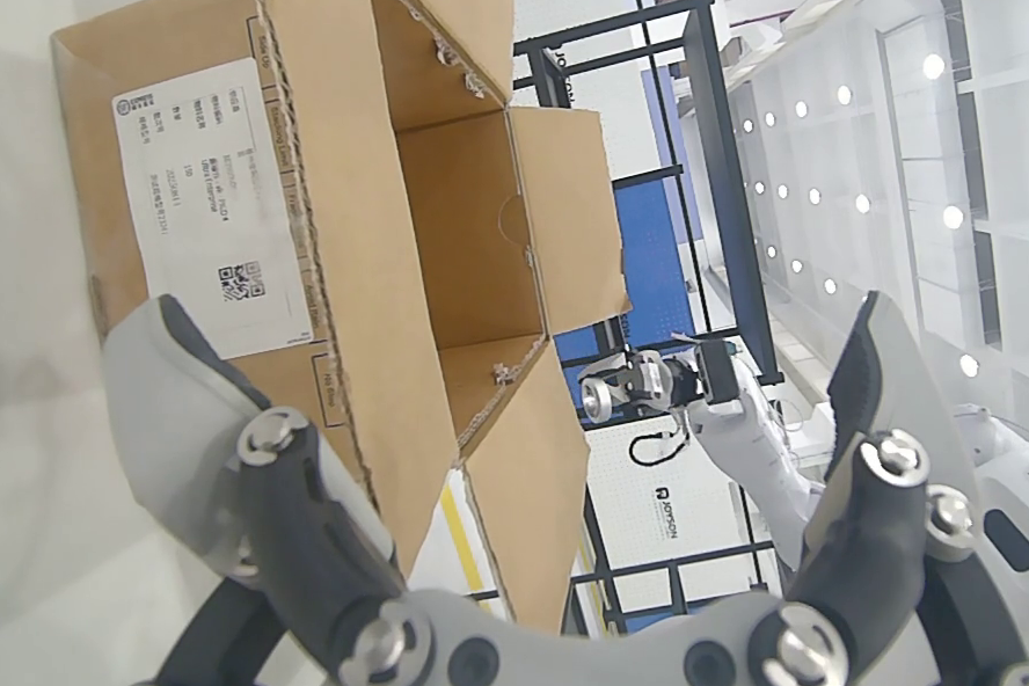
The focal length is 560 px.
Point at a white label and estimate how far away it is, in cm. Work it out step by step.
Position in the image: (203, 182)
Edge pixels: (181, 77), (239, 356)
Size in pixels = sqrt((239 - 181)^2 + (356 - 77)^2) = 285 px
Real size: about 12.7 cm
Depth = focal length * real size / size in pixels = 560 * 12.7 / 285 = 25.0 cm
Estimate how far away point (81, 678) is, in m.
0.194
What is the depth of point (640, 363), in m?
0.649
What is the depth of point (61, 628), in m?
0.193
